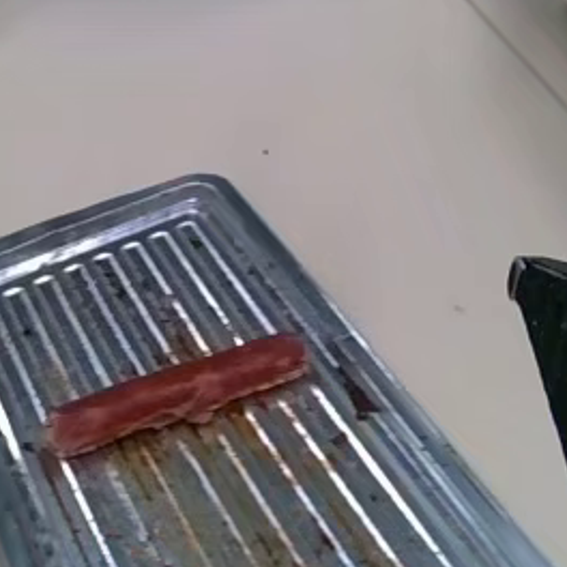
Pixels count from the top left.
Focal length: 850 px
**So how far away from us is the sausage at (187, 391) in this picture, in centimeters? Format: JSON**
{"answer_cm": 27}

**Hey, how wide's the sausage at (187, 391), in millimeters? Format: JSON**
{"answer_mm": 17}

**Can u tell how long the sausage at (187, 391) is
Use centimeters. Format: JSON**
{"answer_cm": 9}

